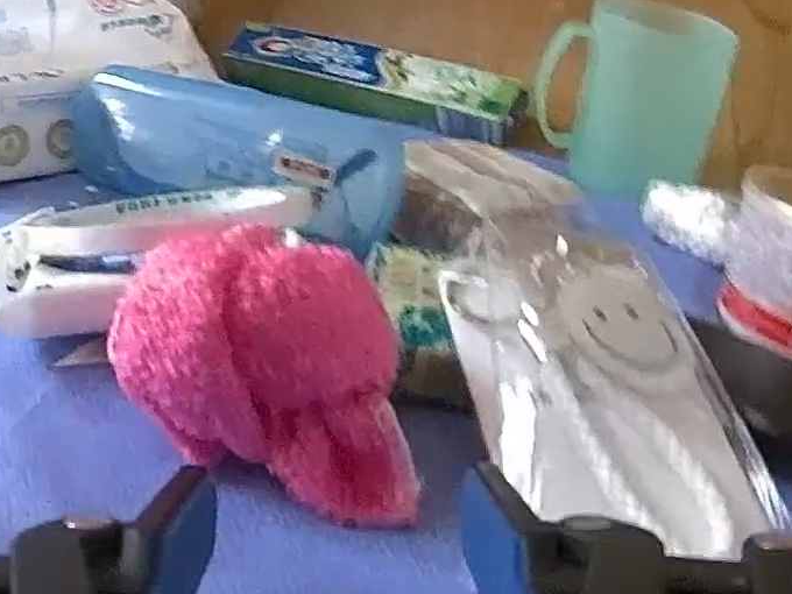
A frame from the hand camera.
Nudging the fuzzy pink rolled cloth @ (269, 362) so it sits further from the image's vertical centre line means moving it which way, left or right?
1) left
2) right
1
Is it true that the part of the blue case @ (232, 149) is anywhere but the right half of the image?
1) yes
2) no
1
For a narrow frame that holds only half the photo, left or right, which half should go in so the part of the blue case @ (232, 149) is excluded?
1) left
2) right
2
